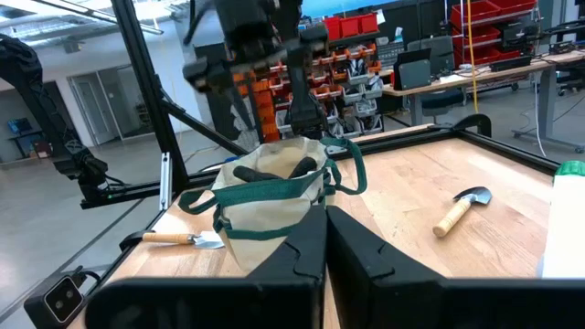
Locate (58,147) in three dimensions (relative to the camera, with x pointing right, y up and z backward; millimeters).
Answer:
(-577, 46, -714)

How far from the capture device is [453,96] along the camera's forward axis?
2.92 meters

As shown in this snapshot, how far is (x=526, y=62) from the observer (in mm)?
2273

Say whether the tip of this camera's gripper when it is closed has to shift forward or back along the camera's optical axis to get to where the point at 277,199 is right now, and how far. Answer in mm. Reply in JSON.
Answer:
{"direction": "forward", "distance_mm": 174}

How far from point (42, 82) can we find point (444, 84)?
229.7 centimetres

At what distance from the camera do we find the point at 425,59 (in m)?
2.17

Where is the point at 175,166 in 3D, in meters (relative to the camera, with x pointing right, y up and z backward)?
(-0.305, -0.001, -0.755)

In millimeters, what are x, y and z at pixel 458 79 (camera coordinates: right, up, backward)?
(1230, 646, -2191)

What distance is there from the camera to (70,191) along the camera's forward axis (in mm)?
4214

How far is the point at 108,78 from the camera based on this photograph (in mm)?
4850

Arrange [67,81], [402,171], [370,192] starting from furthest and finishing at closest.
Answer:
[67,81], [402,171], [370,192]

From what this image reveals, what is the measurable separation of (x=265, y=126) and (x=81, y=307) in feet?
8.44

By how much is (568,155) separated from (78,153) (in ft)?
10.66

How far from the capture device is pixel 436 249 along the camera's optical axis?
1.198 feet

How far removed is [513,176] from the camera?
495mm

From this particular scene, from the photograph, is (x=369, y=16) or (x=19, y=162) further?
(x=19, y=162)

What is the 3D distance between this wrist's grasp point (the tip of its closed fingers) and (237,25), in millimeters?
271

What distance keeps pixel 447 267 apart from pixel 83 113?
5916mm

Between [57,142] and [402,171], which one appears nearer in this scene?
[402,171]

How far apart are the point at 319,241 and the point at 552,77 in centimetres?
338.7

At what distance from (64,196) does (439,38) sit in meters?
5.20

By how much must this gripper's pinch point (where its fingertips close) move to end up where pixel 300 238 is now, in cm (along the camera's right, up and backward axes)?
(-0.9, 0.0, 3.2)

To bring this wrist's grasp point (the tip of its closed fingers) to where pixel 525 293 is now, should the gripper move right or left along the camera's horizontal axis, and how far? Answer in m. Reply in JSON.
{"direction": "right", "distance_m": 0.017}

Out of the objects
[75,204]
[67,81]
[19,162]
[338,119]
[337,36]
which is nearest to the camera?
[337,36]

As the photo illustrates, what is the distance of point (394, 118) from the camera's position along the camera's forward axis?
4786 mm

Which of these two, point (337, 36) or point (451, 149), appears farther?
point (337, 36)

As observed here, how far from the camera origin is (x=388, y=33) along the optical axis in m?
4.86
